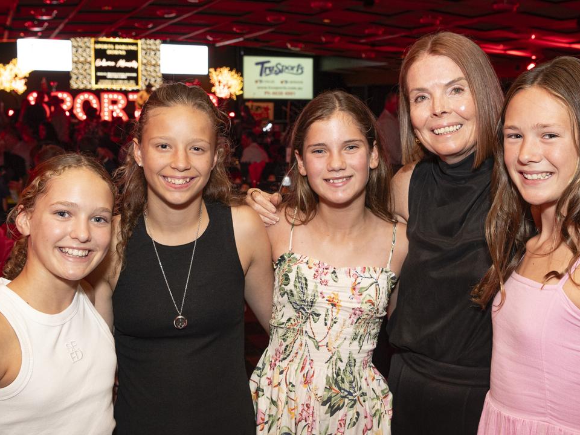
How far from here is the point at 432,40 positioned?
1.92 meters

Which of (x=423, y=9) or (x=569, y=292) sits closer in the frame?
(x=569, y=292)

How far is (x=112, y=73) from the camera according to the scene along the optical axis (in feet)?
39.0

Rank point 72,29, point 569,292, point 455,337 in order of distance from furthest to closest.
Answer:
point 72,29 → point 455,337 → point 569,292

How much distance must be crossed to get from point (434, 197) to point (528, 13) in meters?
8.60

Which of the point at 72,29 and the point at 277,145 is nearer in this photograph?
the point at 277,145

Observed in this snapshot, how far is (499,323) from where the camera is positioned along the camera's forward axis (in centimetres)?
159

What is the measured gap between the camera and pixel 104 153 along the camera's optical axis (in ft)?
19.8

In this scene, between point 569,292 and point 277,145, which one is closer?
point 569,292

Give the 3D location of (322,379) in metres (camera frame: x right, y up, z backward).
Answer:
(0.11, -0.54, -2.00)

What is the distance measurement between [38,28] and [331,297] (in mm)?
12710

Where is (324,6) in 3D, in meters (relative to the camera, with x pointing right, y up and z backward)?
(0.47, 2.91, -8.30)

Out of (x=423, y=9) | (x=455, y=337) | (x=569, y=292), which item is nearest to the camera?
(x=569, y=292)

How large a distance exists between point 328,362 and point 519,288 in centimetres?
73

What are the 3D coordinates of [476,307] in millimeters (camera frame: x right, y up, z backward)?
(569, -274, -1814)

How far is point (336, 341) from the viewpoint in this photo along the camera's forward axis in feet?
6.63

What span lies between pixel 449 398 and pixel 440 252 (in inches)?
17.7

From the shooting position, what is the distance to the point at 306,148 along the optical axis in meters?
2.10

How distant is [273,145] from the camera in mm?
9831

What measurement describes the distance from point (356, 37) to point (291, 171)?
11576 millimetres

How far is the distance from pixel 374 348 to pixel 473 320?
0.41 m

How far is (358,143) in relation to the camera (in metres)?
2.04

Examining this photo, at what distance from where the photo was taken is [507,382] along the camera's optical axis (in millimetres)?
1541
